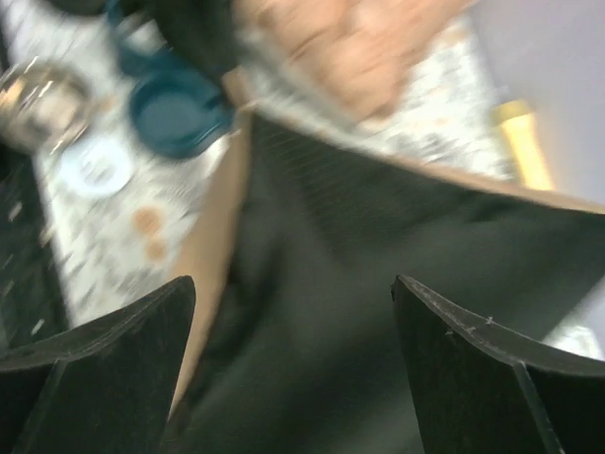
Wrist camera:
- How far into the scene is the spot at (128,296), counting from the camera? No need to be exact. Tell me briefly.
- The spot at (128,296) appears at a camera distance of 49 centimetres.
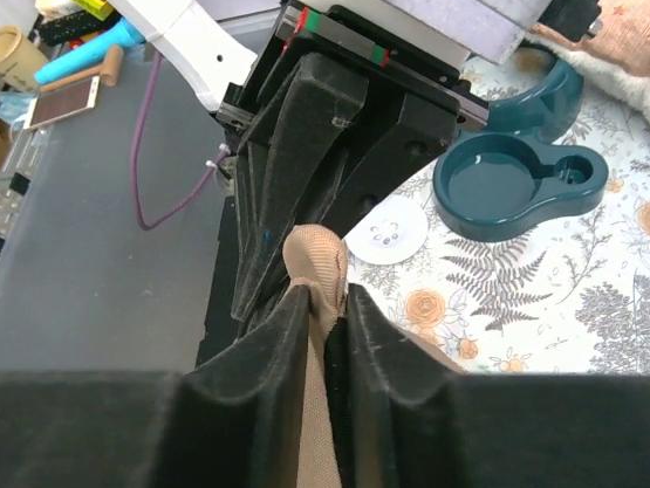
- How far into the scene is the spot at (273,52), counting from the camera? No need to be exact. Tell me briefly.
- The spot at (273,52) appears at a camera distance of 16 centimetres.
